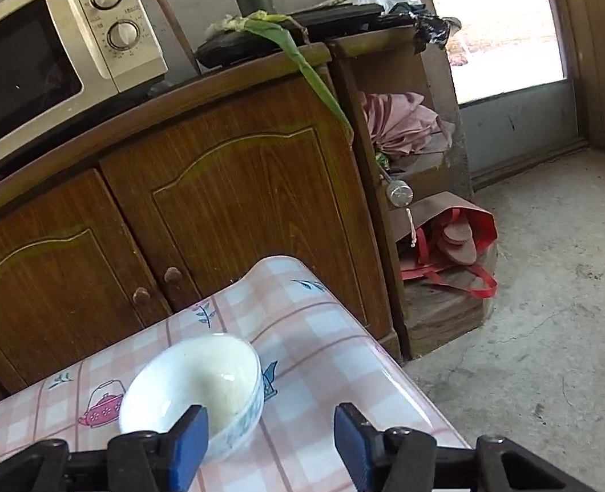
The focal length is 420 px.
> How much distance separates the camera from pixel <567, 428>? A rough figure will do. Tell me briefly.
Pixel <567, 428> has a depth from the camera of 64 centimetres.
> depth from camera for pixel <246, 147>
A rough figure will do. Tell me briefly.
In camera coordinates, pixel <246, 147> has a depth of 62 centimetres.
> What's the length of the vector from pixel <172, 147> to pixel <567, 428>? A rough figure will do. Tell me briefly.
As the crow flies, pixel <172, 147> to pixel <567, 428> is 84 centimetres.
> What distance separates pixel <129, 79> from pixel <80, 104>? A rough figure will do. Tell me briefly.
The estimated distance from pixel <80, 104> to pixel <129, 79> is 9 centimetres.
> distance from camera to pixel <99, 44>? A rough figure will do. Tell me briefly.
The depth of pixel <99, 44> is 55 centimetres.
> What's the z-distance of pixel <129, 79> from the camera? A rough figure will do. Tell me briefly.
Along the camera's viewing axis, pixel <129, 79> is 59 centimetres out.
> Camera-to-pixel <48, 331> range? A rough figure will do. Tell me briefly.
Measured from the camera, pixel <48, 331> is 61 centimetres away.
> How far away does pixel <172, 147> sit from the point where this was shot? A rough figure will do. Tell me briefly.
Measured from the camera, pixel <172, 147> is 58 centimetres away.
